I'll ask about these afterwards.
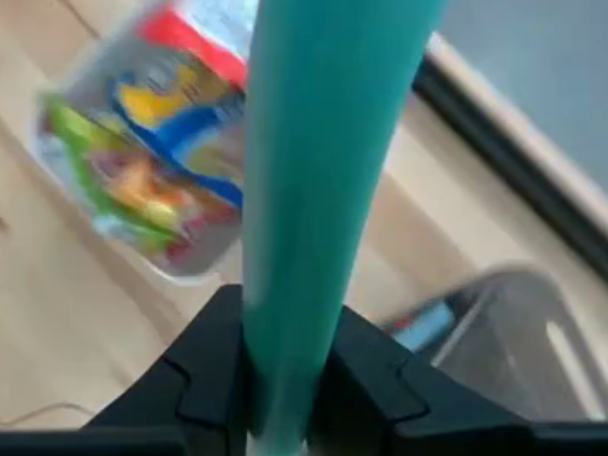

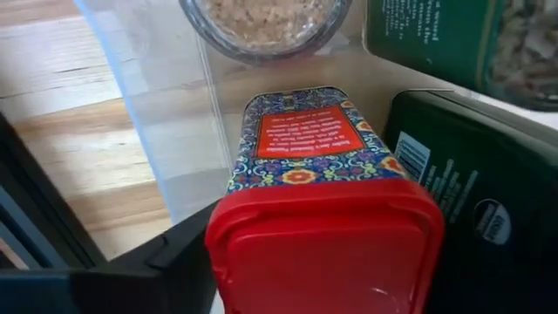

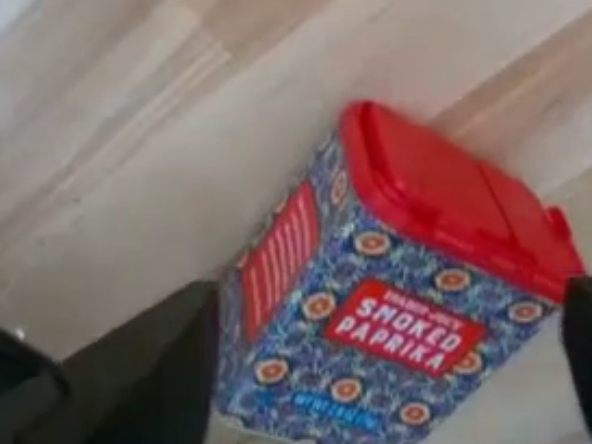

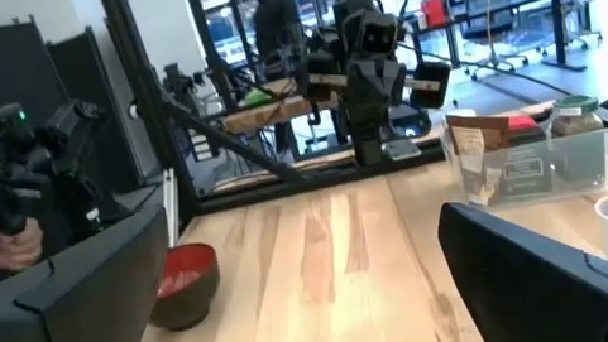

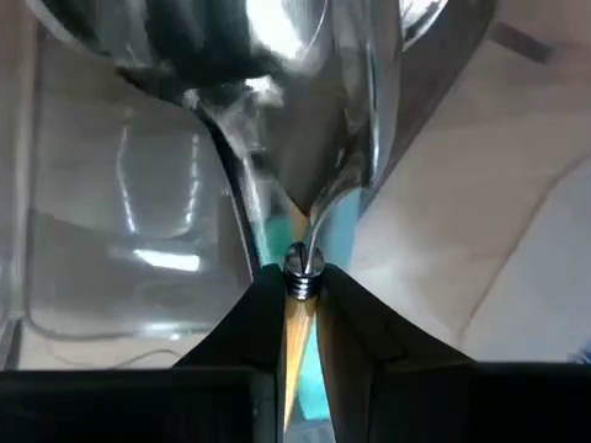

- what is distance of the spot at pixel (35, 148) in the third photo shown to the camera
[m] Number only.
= 0.181
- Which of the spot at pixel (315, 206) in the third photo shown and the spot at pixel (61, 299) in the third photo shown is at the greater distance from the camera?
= spot at pixel (61, 299) in the third photo shown
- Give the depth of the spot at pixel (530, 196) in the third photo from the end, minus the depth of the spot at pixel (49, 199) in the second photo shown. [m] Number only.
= 0.047
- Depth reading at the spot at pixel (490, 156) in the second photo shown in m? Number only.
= 0.070
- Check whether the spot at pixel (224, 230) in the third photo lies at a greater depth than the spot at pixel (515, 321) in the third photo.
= yes
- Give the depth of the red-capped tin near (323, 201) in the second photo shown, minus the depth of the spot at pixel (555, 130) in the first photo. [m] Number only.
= -1.262
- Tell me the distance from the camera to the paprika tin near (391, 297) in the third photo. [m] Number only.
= 0.162
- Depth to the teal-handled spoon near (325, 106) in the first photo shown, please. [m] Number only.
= 0.057
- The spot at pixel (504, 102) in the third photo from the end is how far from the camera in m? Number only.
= 0.186
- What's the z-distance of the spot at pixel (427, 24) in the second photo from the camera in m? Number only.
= 0.071
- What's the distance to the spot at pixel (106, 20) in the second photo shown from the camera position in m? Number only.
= 0.112
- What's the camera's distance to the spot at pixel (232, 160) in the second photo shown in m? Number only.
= 0.142
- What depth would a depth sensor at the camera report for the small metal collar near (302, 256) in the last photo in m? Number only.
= 0.100
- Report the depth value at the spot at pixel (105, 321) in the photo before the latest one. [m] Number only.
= 0.073
